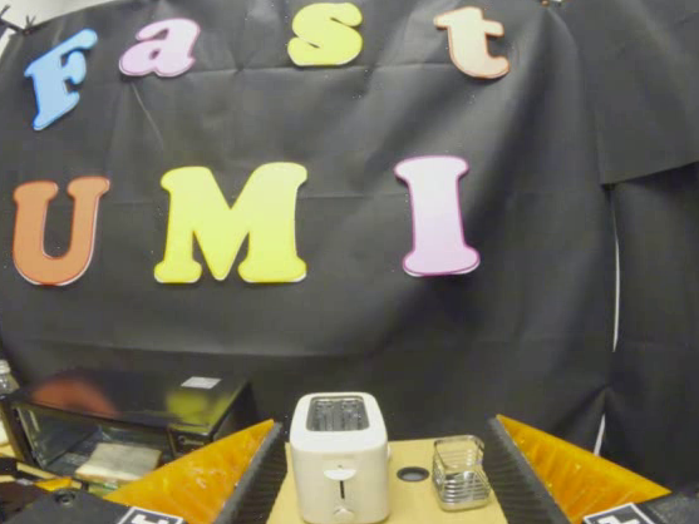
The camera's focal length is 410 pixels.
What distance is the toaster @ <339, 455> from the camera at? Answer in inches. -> About 17.5 inches.
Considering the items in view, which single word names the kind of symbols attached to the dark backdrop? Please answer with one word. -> Letters
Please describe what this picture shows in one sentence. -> The picture shows two orange gripper fingers in front of a table holding a white appliance and a small metallic container, with a dark oven-like appliance to the left and a black backdrop bearing colourful letters that read "Fast UMI".
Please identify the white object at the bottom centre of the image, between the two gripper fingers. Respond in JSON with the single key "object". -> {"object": "toaster"}
